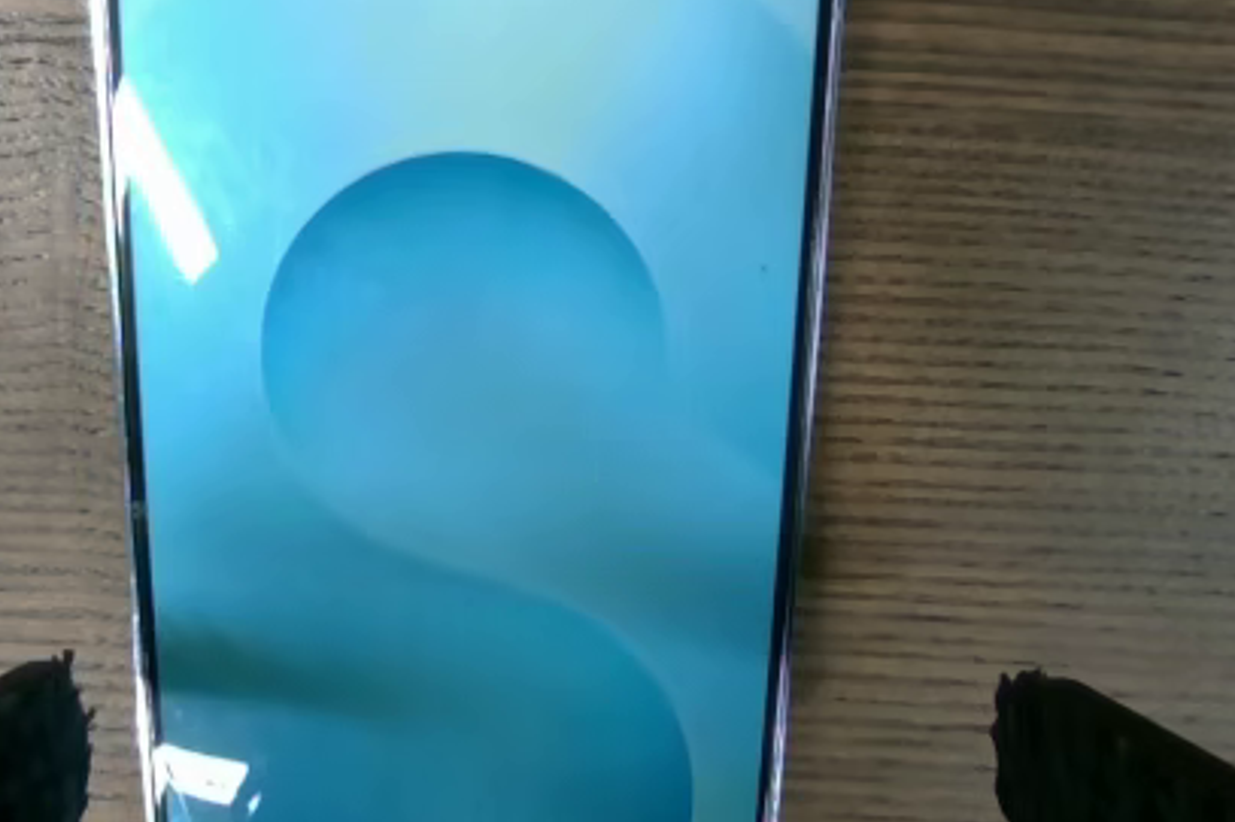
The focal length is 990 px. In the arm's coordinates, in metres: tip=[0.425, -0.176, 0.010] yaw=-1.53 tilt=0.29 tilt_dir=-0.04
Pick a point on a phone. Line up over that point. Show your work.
Phone: at (462, 74)
Going straight down, the gripper lands at: (551, 670)
Gap right in the picture ≈ -0.010 m
Gap up in the picture ≈ 0.061 m
Picture right, in the arm's axes = (cos(yaw), sin(yaw)) = (cos(-1.53), sin(-1.53)) = (0.041, -0.999)
Picture up, in the arm's axes = (-sin(yaw), cos(yaw)) = (0.999, 0.041)
Move = gap right × picture right + gap up × picture up = -0.010 × (0.041, -0.999) + 0.061 × (0.999, 0.041) = (0.061, 0.012) m
Goal = tip + move = (0.425, -0.176) + (0.061, 0.012) = (0.486, -0.164) m
Distance to move = √(0.061² + 0.012²) = 0.062 m
Lined up already (within 0.02 m)? 0.062 ≥ 0.02, so no
